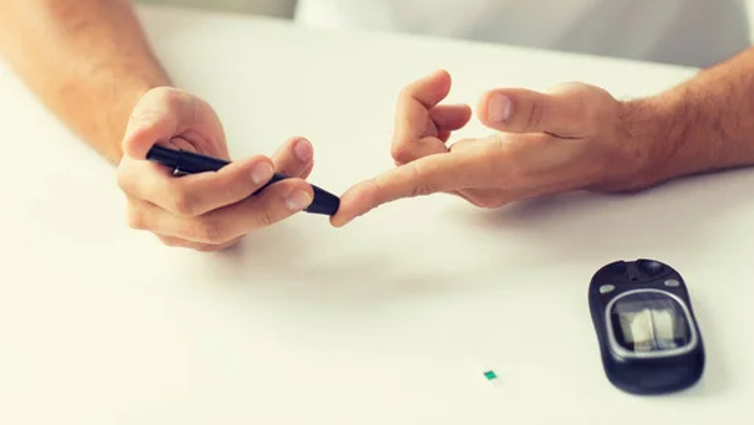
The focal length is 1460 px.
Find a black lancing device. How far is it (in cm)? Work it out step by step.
Position in the image: (215, 163)
Endpoints: (150, 150), (338, 205)
Apparent size = √((338 - 150)² + (205 - 150)²) = 196 px
True size ≈ 10.7 cm
Depth = focal length · true size / apparent size = 1460 · 10.7 / 196 = 79.7 cm
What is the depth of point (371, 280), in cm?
79.4
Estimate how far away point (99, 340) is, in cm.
76.4
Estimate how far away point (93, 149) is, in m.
0.91
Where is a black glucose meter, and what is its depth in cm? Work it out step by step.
Position in the image: (645, 327)
Endpoints: (619, 261), (672, 391)
Apparent size = √((672 - 619)² + (391 - 261)²) = 140 px
True size ≈ 7.1 cm
Depth = focal length · true size / apparent size = 1460 · 7.1 / 140 = 74.0 cm
